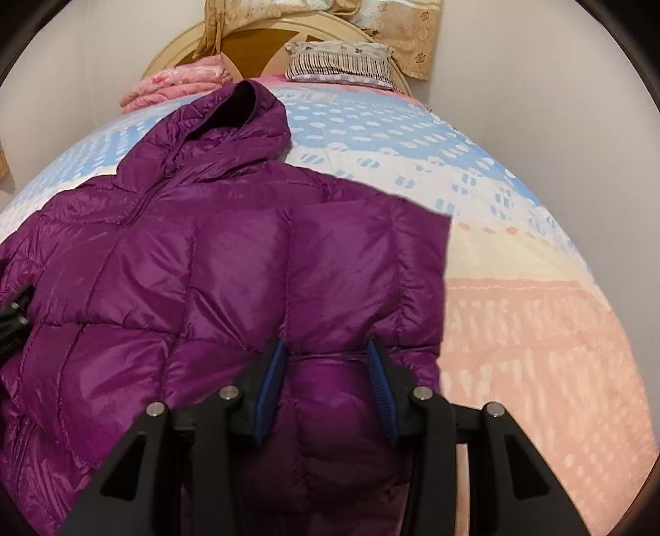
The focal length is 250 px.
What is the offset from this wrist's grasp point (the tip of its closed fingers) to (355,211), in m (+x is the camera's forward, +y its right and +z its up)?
(0.010, 0.017, 0.076)

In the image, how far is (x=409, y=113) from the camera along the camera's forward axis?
1.862 feet

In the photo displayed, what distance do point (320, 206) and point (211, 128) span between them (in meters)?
0.289

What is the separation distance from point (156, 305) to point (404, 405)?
12.1cm

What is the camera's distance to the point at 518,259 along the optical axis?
7.33 inches

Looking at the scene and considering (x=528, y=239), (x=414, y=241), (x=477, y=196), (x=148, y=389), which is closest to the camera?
(x=148, y=389)

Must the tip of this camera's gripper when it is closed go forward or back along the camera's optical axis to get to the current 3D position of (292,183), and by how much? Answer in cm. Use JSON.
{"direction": "forward", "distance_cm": 6.7}

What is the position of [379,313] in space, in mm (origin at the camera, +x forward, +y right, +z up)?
(113, 26, -15)

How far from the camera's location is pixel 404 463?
0.078 meters

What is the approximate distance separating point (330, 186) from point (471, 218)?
0.488ft

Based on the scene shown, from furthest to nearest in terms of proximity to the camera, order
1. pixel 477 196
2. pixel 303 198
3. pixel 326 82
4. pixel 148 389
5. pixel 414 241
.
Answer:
pixel 326 82
pixel 477 196
pixel 303 198
pixel 414 241
pixel 148 389

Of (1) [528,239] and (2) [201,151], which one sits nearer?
(1) [528,239]

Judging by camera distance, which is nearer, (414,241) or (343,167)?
(414,241)

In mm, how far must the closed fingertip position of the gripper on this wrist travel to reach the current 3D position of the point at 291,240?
60

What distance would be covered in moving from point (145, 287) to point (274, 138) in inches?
9.62

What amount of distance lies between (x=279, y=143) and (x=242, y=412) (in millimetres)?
293

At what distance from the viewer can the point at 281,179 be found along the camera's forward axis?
206 millimetres

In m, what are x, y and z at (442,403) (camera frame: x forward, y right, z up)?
(0.065, 0.037, -0.038)

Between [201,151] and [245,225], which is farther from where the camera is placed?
[201,151]

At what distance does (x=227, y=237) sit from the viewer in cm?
13.0

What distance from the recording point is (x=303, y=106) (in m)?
0.509

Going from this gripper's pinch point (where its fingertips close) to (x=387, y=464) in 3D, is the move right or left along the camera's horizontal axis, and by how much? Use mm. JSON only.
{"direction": "right", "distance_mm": 24}

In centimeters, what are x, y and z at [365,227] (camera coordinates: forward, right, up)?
(13.0, 2.2, 2.8)

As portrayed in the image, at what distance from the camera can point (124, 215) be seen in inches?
6.73

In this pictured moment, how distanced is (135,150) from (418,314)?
38.2 centimetres

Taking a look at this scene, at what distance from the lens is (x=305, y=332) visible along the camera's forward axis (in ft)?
0.365

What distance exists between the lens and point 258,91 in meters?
0.282
